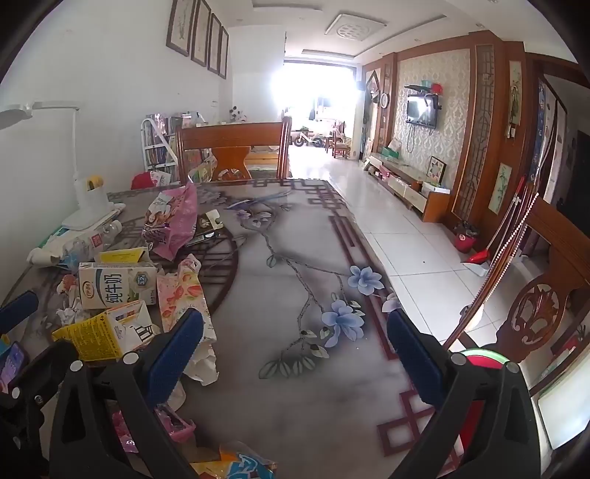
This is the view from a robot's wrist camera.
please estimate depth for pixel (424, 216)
227.8 cm

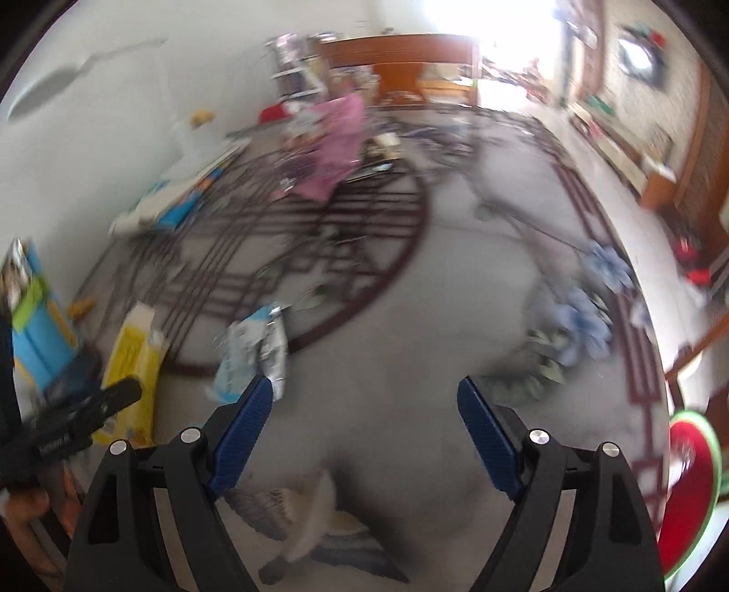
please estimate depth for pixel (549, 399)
15.0 cm

